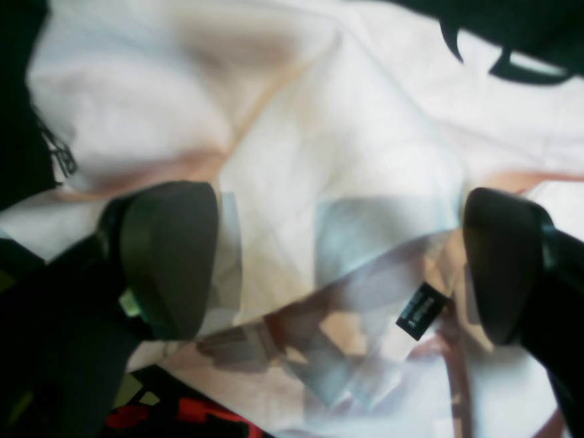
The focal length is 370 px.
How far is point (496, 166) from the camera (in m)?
0.139
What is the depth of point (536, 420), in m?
0.148
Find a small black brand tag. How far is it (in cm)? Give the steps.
Position in the image: (427, 303)
Edges: (406, 331), (436, 291)
Span in the image = sqrt((436 - 406)^2 + (331 - 291)^2) = 50 px
Actual span: about 2.1 cm
Depth = focal length * actual span / span in the image = 370 * 2.1 / 50 = 15.5 cm
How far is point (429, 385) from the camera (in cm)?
16.1
